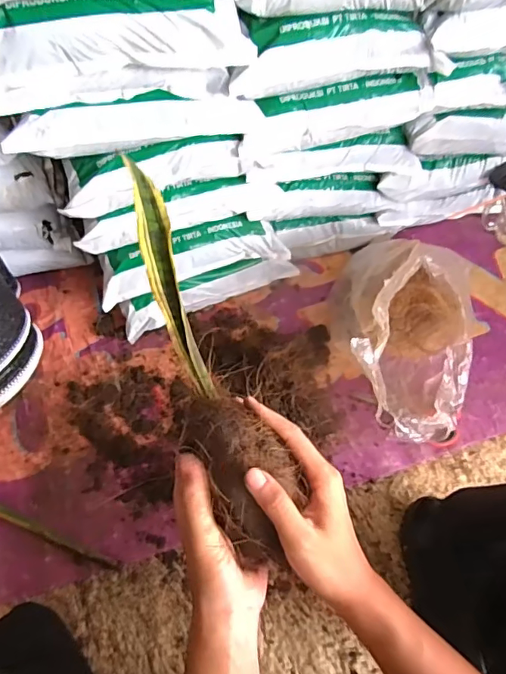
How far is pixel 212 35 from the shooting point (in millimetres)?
606

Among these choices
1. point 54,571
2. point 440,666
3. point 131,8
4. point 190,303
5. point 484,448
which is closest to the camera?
point 440,666

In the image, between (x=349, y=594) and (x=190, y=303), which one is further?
(x=190, y=303)

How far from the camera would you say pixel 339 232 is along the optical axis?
996 millimetres

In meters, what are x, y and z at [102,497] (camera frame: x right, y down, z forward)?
(-0.237, 0.252, 0.754)

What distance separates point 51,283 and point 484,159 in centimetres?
90.2

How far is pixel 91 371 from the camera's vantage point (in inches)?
33.90

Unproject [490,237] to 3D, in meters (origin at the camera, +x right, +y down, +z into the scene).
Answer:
(0.491, -0.207, 1.031)

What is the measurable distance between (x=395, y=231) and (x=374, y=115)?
0.28 m

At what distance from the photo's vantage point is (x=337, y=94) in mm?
765

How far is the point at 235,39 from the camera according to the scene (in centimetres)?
62.0

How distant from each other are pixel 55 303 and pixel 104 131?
1.292 ft

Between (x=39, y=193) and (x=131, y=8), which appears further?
(x=39, y=193)

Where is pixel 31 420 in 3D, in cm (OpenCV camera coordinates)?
(-38.0, 14.2, 81.7)

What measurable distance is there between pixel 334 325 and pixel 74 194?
0.48 meters

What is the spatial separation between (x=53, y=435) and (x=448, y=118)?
0.87m

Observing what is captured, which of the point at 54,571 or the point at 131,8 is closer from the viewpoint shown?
the point at 131,8

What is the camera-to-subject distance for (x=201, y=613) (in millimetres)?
313

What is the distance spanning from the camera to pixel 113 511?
29.67 inches

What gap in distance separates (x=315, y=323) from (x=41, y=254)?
55.1cm

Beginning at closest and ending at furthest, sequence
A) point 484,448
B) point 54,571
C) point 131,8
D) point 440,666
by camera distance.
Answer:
point 440,666, point 131,8, point 54,571, point 484,448

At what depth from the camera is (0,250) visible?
898 millimetres

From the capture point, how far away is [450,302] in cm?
76.9
